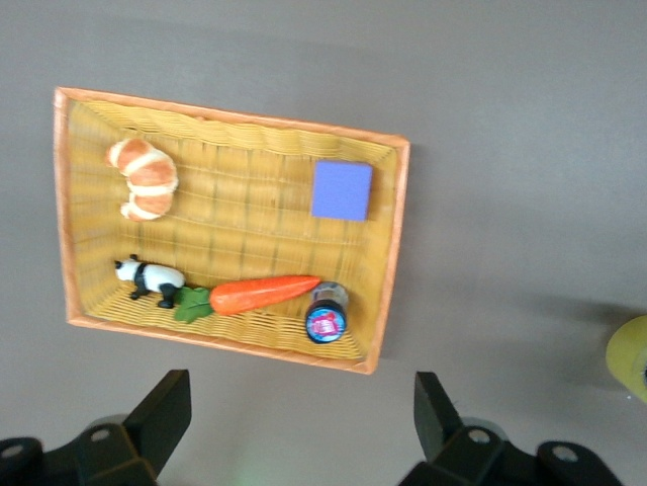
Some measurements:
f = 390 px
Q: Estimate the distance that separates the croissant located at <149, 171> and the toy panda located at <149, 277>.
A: 138 millimetres
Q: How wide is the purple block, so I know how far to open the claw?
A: 62 millimetres
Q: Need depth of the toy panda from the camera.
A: 501 millimetres
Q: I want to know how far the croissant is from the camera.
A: 452 millimetres
